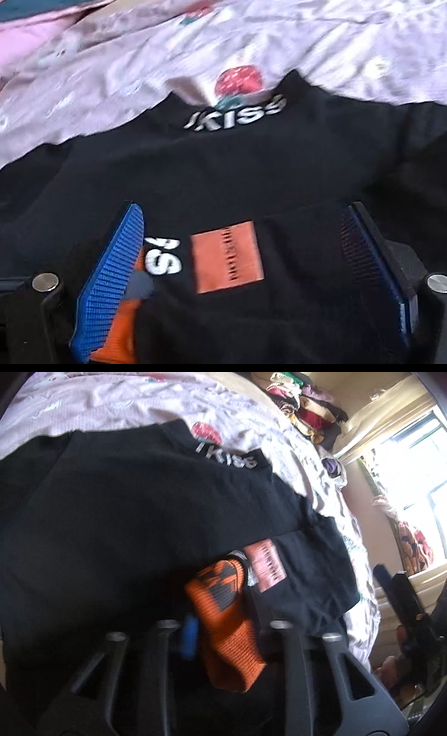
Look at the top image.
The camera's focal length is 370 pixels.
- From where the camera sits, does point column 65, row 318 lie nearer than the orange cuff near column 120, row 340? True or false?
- true
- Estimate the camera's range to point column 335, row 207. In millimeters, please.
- 230 mm
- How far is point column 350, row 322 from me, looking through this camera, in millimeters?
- 178 mm
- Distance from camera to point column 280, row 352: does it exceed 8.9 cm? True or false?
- true
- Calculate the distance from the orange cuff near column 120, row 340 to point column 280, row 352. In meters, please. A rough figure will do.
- 0.10 m
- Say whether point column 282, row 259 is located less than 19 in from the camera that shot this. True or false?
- true
